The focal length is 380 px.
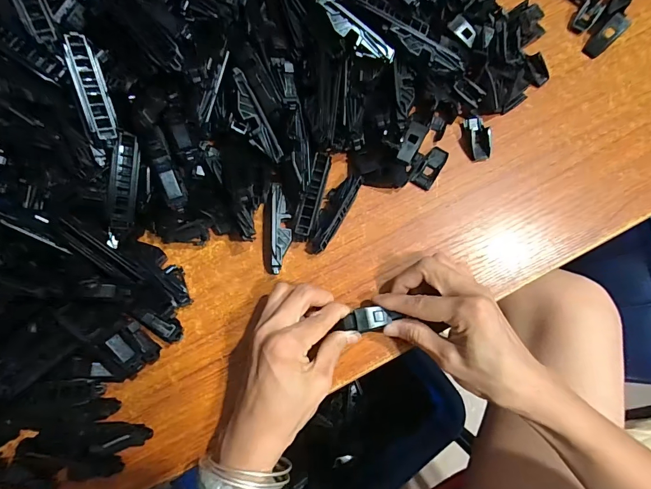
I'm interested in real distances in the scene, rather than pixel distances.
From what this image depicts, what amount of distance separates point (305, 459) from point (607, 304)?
20.15 inches

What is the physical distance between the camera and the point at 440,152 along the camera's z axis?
35.1cm

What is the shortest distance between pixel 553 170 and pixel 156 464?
0.414 meters

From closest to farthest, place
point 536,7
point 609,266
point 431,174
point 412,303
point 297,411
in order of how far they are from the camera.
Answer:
point 297,411, point 412,303, point 431,174, point 536,7, point 609,266

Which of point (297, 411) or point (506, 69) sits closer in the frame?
point (297, 411)

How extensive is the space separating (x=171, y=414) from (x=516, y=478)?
0.331m

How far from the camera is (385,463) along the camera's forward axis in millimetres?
652

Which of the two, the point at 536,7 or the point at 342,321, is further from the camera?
the point at 536,7

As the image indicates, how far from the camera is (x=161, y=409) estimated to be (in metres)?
0.306

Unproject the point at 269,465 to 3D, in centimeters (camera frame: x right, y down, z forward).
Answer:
(-3.7, 14.6, 25.3)

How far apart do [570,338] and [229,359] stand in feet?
1.032

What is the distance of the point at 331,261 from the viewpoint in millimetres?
333

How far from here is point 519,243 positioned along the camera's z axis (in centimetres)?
33.4

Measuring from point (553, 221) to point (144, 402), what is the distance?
1.233ft

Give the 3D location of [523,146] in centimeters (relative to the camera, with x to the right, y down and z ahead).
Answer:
(18.4, -9.1, 35.5)

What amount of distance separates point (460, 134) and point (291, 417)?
0.284m

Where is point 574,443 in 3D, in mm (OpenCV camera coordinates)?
(165, 132, 254)

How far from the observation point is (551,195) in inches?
13.48

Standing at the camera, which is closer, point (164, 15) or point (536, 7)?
point (164, 15)

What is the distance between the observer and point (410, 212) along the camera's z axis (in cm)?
34.2

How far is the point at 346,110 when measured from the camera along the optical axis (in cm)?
32.6

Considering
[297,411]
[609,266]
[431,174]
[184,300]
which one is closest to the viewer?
[297,411]

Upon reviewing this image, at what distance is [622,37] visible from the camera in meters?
0.378
